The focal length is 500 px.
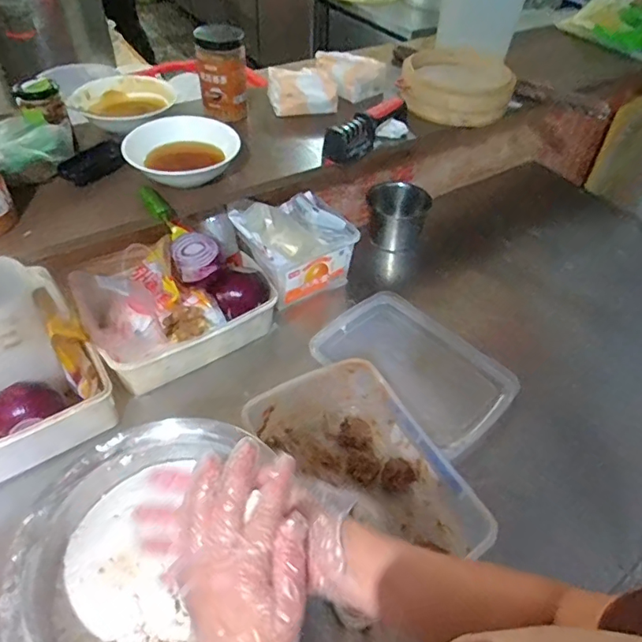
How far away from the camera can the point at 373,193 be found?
3.556 feet

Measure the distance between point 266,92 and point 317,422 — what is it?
63.6 centimetres

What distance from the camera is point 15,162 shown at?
699 millimetres

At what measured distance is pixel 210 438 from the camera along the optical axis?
1.996 ft

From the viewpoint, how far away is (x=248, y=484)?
0.36 meters

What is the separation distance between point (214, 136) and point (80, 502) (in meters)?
0.57

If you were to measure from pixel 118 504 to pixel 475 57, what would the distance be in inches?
42.05

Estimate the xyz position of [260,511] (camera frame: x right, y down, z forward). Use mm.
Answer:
(-43, 135, 352)

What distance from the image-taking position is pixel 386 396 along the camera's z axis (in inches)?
28.31

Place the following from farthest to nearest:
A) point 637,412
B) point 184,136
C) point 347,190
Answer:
point 637,412 → point 347,190 → point 184,136

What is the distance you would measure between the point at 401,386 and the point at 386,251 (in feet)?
1.23

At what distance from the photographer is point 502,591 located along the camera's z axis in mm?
371

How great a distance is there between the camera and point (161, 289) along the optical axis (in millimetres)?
832

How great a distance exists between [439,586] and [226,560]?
0.16m

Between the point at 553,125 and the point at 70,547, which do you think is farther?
the point at 553,125

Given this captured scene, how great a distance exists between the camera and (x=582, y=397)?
6.500ft

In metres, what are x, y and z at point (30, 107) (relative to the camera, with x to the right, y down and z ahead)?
(-0.455, -0.334, 0.778)

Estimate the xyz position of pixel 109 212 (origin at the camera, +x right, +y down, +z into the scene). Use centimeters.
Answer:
(-35.3, -18.1, 82.9)

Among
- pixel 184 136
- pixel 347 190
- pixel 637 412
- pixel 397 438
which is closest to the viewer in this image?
pixel 397 438

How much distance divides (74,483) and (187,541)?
0.905ft

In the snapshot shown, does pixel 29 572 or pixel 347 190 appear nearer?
pixel 29 572

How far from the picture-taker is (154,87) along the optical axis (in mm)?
934

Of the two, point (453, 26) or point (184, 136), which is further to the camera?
point (453, 26)
